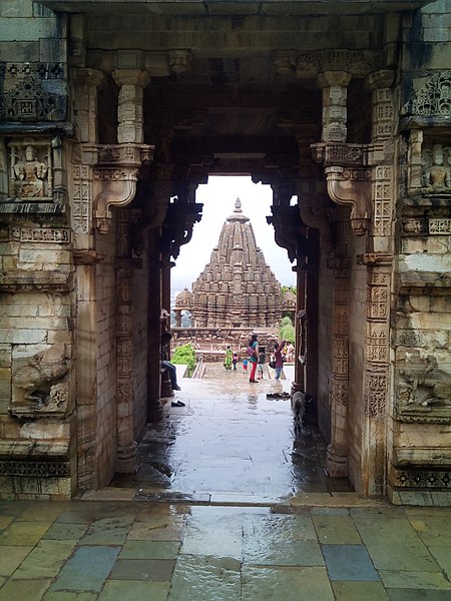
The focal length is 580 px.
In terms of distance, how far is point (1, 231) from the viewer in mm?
6055

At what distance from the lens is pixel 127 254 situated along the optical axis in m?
8.52

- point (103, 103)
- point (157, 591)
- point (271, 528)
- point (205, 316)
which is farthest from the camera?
point (205, 316)

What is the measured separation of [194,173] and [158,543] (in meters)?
8.06

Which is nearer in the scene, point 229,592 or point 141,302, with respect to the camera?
point 229,592

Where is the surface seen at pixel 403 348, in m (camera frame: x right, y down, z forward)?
(1.84, 0.49, 6.02)

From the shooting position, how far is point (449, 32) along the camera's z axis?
5.82m

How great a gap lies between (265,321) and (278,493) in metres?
26.1

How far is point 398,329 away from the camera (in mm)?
6047

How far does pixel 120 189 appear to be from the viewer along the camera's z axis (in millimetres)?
6336

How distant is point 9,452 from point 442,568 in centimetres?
426

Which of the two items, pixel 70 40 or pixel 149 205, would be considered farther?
pixel 149 205

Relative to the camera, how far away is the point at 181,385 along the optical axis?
50.0ft

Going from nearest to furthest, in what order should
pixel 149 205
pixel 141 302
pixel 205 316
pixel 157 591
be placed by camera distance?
pixel 157 591, pixel 149 205, pixel 141 302, pixel 205 316

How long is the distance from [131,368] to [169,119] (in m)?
3.78

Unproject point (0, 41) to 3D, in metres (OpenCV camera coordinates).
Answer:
(-2.29, -2.64, 5.93)

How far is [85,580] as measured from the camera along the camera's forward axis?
453 centimetres

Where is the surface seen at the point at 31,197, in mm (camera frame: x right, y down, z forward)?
(-2010, -1065, 6047)

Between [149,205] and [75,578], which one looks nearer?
[75,578]

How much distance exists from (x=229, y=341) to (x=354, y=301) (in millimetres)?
22247

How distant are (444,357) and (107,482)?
4.41 m

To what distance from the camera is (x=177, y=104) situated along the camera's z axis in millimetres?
8641

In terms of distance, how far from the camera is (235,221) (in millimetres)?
35031
